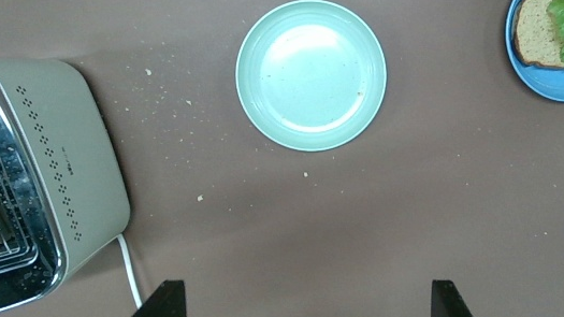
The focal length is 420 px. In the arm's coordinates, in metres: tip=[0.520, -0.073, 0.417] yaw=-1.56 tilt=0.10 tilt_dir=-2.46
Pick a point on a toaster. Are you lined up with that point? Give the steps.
Toaster: at (59, 204)
Going straight down, the gripper lands at: (310, 127)
Gap right in the picture: about -0.253 m
Gap up in the picture: about -0.046 m
Picture right, in the arm's axes = (cos(yaw), sin(yaw)) = (cos(-1.56), sin(-1.56)) = (0.011, -1.000)
Picture up, in the arm's axes = (-sin(yaw), cos(yaw)) = (1.000, 0.011)
Move = gap right * picture right + gap up * picture up = -0.253 * (0.011, -1.000) + (-0.046) * (1.000, 0.011) = (-0.049, 0.252) m
New position = tip + move = (0.520, -0.073) + (-0.049, 0.252) = (0.471, 0.179) m
Distance to move = sqrt((-0.049)^2 + 0.252^2) = 0.257 m
Lined up (within 0.02 m)? 0.257 >= 0.02, so no
